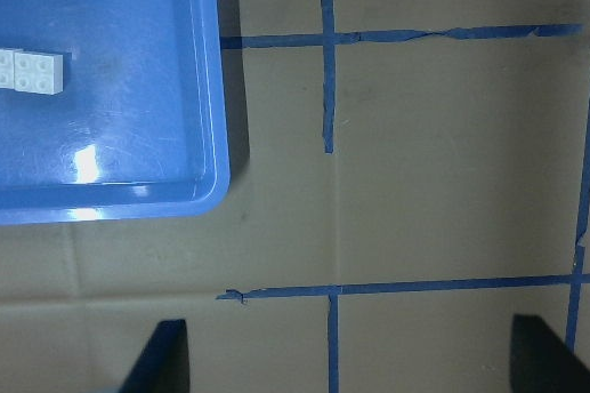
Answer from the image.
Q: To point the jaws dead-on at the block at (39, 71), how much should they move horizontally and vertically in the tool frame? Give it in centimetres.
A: Left: 23.4 centimetres; up: 8.1 centimetres
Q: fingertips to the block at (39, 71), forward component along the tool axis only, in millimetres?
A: Approximately 289 millimetres
